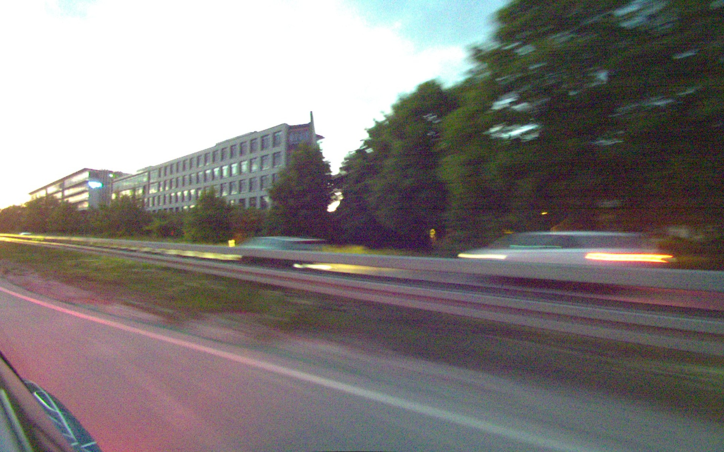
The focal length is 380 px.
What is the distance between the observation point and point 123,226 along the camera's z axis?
70.9 metres

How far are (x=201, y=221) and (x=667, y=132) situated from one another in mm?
49882

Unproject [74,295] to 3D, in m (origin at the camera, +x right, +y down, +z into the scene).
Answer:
(-6.69, 1.63, 8.92)

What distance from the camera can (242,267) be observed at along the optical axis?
29.7 feet

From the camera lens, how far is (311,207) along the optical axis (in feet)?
127

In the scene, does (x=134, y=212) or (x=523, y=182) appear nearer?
(x=523, y=182)

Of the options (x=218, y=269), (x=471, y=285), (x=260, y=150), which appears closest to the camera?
(x=218, y=269)

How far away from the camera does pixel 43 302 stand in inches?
307

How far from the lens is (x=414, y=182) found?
81.7 feet

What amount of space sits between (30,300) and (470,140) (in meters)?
16.3

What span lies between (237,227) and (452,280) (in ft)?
148

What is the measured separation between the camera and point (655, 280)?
3898 mm

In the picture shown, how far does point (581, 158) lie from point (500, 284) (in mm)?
7801

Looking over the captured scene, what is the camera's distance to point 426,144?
25.3m

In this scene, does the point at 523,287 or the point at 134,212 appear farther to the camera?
the point at 134,212

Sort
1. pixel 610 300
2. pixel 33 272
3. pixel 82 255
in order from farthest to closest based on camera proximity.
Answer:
pixel 82 255 > pixel 33 272 > pixel 610 300

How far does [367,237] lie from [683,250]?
42.5m

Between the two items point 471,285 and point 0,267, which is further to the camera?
point 0,267

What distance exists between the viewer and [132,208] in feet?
232

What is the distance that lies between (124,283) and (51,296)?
1.98 meters

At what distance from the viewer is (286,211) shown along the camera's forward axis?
127 ft

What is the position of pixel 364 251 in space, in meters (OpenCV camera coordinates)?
(0.15, 0.50, 7.05)

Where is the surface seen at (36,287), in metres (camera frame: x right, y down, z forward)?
(-8.63, 1.65, 10.13)
